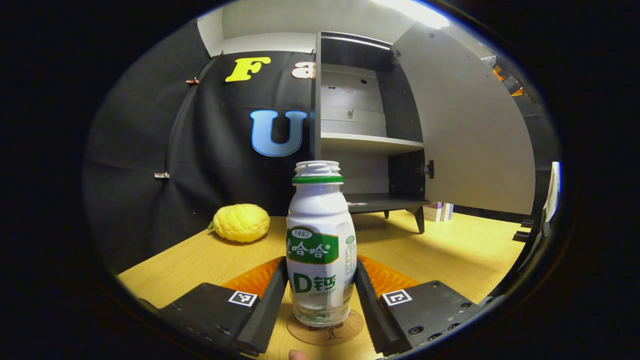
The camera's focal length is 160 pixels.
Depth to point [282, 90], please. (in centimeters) 77.0 cm
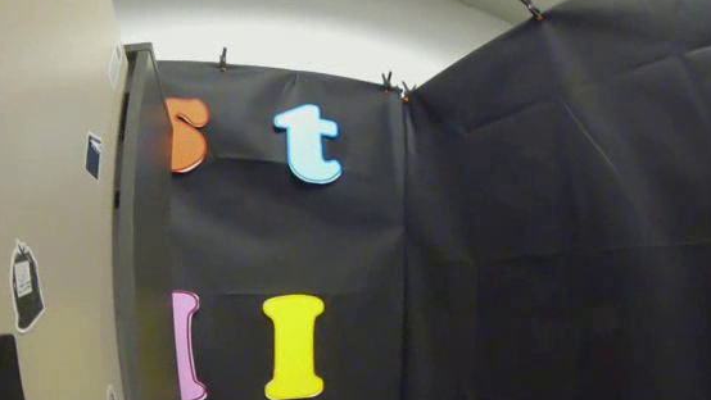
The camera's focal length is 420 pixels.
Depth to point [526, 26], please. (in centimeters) 80.8 cm
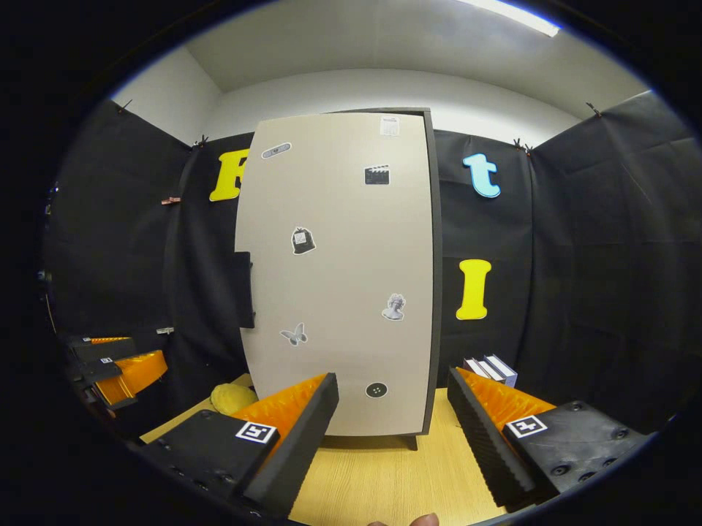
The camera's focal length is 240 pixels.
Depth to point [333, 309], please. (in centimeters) 32.0 cm
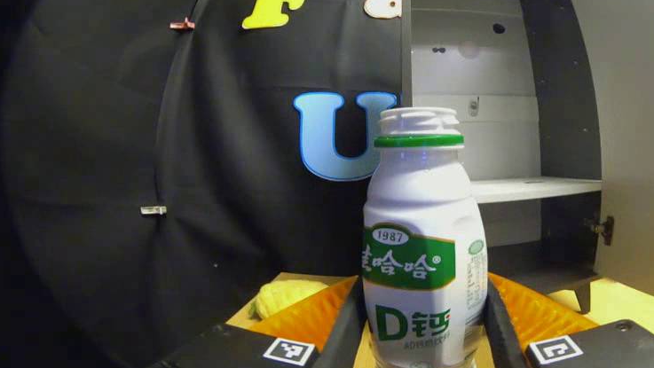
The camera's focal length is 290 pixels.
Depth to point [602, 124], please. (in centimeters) 28.6 cm
